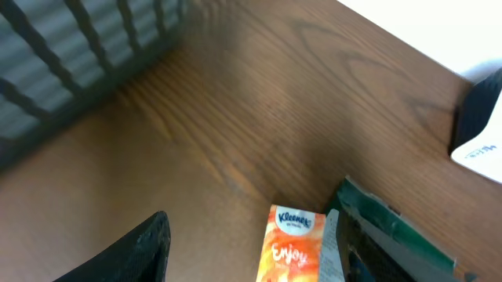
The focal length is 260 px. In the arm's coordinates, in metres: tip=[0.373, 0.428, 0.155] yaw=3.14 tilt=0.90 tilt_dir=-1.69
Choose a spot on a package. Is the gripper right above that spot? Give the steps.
Package: pixel (300, 257)
Spot straight below the gripper: (223, 253)
Error right in the image ≈ 0.064 m
Error up in the image ≈ -0.003 m
Image right, in the arm's axes = (cos(yaw), sin(yaw)) = (cos(3.14), sin(3.14)) = (-1.000, 0.002)
Image up, in the arm's axes = (-sin(yaw), cos(yaw)) = (-0.002, -1.000)
Move = error right × image right + error up × image up = 0.064 × (-1.000, 0.002) + (-0.003) × (-0.002, -1.000) = (-0.064, 0.003) m
Target = tip + move = (0.373, 0.428) + (-0.064, 0.003) = (0.309, 0.431) m
Distance to move = √((-0.064)² + 0.003²) = 0.064 m
Lined up (within 0.02 m)? 0.064 ≥ 0.02, so no
